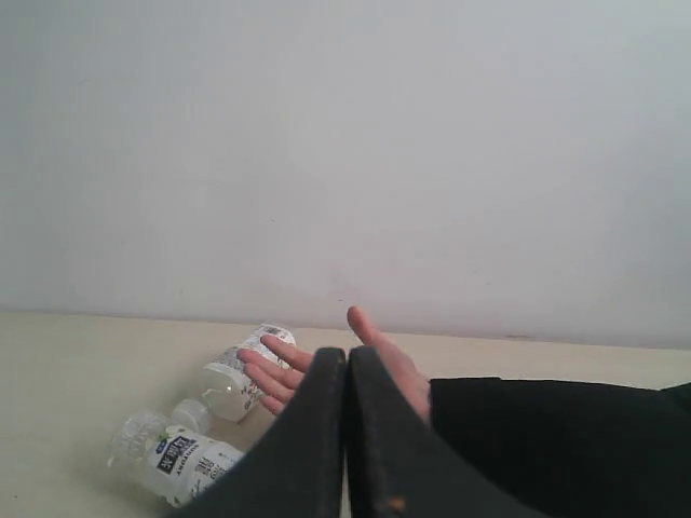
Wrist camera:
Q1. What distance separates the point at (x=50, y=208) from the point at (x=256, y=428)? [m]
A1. Just about 0.481 meters.

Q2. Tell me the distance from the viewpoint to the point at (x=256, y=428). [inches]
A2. I'd say 23.2 inches.

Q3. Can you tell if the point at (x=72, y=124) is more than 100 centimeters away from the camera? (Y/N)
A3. N

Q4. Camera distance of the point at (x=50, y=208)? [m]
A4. It's roughly 0.807 meters from the lens.

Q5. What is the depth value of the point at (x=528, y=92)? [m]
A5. Roughly 0.640 meters.

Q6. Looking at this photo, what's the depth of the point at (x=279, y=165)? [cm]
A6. 72.3 centimeters, roughly.

